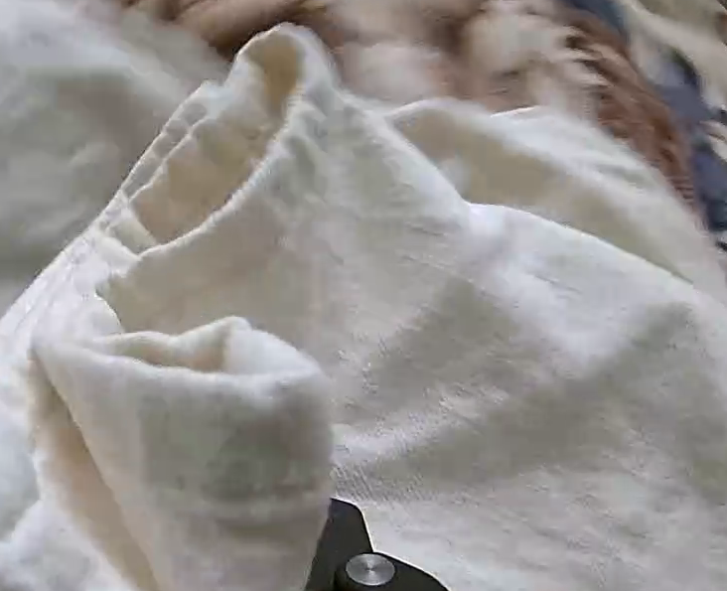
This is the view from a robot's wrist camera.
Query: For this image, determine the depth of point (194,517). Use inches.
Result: 2.7 inches
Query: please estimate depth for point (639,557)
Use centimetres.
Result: 12.6 centimetres
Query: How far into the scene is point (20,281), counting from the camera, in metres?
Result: 0.130 metres
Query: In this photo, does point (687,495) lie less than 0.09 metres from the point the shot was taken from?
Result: No
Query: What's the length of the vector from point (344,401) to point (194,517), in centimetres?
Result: 5.0 centimetres
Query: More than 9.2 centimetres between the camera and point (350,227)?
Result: Yes
